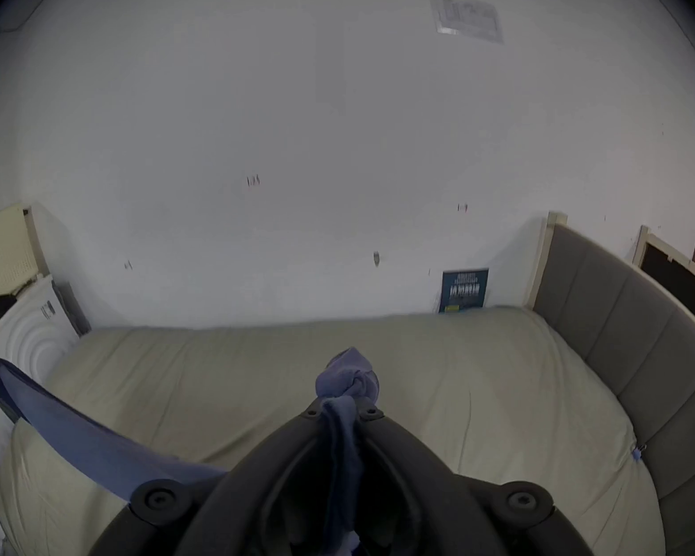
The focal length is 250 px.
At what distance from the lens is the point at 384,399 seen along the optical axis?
1.668ft

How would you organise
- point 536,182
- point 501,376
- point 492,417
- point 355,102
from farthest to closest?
point 536,182 > point 355,102 > point 501,376 > point 492,417

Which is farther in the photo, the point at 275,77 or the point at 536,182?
the point at 536,182

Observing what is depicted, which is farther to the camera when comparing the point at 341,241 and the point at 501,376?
the point at 341,241

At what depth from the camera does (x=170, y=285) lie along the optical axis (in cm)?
81.4

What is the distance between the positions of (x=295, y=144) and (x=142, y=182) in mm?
560

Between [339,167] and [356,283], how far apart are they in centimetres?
36.5

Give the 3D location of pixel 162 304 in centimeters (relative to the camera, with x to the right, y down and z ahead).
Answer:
(-76.2, 9.6, 84.8)

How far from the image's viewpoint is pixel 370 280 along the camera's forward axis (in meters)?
0.81

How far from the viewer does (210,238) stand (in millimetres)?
742

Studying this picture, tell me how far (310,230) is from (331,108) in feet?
1.18

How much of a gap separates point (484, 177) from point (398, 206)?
0.29 m

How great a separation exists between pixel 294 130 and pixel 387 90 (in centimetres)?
27.8

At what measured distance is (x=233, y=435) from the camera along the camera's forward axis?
431 millimetres

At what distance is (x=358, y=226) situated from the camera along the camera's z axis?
73.9cm

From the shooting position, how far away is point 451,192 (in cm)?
68.9

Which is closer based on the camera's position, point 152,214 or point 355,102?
point 355,102

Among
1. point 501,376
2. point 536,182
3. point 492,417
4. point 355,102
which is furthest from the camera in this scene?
point 536,182

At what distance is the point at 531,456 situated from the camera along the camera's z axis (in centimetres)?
31.1

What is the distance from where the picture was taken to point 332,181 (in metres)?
0.68

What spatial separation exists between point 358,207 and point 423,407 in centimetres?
55.2

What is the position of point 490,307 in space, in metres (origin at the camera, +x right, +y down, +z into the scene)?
(0.525, 0.101, 0.826)

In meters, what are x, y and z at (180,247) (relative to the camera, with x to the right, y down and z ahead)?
(-0.579, -0.114, 0.750)
